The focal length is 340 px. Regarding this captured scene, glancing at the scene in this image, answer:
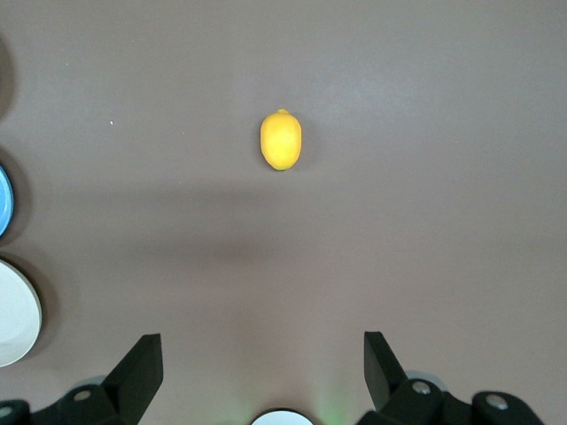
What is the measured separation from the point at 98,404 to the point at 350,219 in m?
0.513

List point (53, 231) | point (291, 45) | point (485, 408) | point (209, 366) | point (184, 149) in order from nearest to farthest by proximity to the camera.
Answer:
point (485, 408) → point (291, 45) → point (184, 149) → point (53, 231) → point (209, 366)

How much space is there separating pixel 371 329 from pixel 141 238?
44.6 centimetres

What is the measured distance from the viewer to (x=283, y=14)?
1.685ft

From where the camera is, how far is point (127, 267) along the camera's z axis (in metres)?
0.611

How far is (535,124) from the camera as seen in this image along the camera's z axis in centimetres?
54.1

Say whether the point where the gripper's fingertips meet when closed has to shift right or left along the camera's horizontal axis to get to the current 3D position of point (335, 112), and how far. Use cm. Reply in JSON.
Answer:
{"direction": "right", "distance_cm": 9.0}

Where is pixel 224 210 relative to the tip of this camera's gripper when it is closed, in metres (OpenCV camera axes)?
(-0.093, -0.066, 0.420)

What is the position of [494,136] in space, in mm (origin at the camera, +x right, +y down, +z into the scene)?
(336, -124, 547)

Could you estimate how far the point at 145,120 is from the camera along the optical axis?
1.815 feet

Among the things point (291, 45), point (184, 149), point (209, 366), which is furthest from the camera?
point (209, 366)

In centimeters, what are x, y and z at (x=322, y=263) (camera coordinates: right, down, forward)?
(6.5, 8.7, 60.2)

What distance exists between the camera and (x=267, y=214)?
1.917 ft

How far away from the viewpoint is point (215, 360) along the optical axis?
65.0cm

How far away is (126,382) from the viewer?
11.6cm

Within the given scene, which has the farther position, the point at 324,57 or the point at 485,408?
the point at 324,57

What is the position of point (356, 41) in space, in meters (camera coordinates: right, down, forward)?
(0.108, -0.264, 0.520)

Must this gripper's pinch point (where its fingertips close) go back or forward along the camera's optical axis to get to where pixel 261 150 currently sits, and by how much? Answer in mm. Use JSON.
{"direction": "forward", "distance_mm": 396}

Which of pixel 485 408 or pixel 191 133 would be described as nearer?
pixel 485 408

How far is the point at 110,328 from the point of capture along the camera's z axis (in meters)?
0.639

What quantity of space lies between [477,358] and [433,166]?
37.7 cm

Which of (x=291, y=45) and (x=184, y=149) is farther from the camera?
(x=184, y=149)

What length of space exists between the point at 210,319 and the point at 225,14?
51.2 cm

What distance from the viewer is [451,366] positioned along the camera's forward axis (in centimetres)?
64.3

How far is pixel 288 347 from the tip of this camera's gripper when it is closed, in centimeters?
51.4

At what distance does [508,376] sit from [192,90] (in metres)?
0.769

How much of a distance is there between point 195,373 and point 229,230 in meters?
0.296
